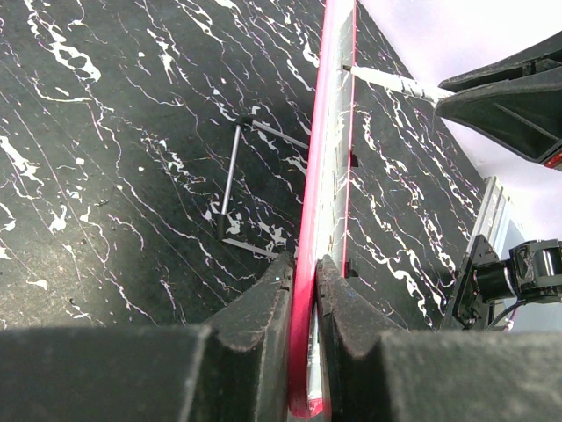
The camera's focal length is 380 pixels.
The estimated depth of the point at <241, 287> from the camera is 372 millimetres.
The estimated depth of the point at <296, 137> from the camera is 481 millimetres.
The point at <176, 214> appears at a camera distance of 357 millimetres.
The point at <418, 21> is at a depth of 687 millimetres.
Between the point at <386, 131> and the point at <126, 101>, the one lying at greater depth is the point at <386, 131>.
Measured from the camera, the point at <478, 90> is 235 millimetres away.
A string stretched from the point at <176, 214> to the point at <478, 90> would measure 267 millimetres.
